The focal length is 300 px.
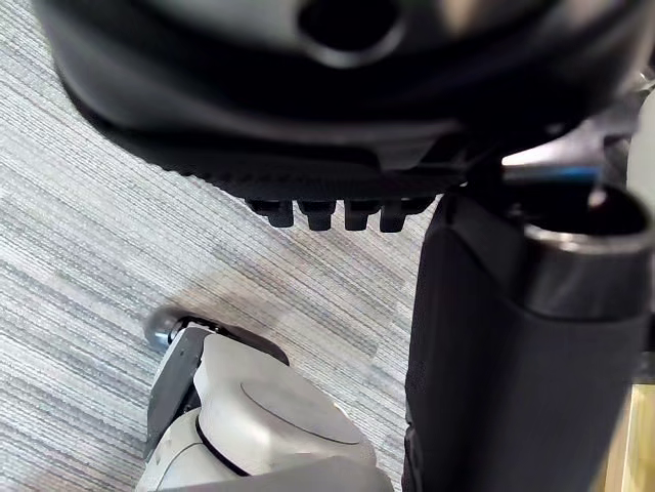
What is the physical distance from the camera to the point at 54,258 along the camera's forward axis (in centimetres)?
38.1

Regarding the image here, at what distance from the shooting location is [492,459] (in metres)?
0.05

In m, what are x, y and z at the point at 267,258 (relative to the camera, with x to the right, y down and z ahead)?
(-0.108, -0.006, 0.453)

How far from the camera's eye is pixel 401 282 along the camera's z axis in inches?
20.83

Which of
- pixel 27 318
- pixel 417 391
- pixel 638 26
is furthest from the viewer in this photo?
pixel 27 318

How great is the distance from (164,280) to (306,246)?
7.91 inches

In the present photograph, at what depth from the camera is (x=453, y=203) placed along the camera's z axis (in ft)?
0.20

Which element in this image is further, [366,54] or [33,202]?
[33,202]

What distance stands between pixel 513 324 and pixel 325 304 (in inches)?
17.10

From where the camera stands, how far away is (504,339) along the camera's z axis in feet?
0.15

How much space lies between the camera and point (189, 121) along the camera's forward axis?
46mm

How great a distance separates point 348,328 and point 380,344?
0.06 m

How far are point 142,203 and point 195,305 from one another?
0.508ft

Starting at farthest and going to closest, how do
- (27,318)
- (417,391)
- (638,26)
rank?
(27,318), (417,391), (638,26)

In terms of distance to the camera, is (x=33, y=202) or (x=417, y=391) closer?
(x=417, y=391)

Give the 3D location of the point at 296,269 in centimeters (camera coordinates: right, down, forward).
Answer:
(-6.8, 1.0, 46.5)

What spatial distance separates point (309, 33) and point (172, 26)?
0.66 inches

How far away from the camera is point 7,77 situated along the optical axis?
14.57 inches

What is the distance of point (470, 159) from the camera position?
0.05 m

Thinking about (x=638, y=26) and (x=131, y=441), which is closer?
(x=638, y=26)

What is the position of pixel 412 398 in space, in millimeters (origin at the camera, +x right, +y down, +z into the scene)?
(17, 31, 71)

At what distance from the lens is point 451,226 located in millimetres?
61
